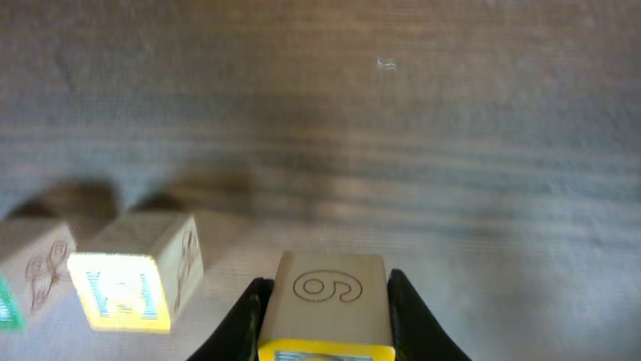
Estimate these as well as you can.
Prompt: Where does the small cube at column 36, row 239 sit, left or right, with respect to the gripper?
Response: Left

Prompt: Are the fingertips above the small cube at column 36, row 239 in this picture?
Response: No

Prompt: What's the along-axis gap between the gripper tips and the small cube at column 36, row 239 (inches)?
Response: Approximately 1.1 in

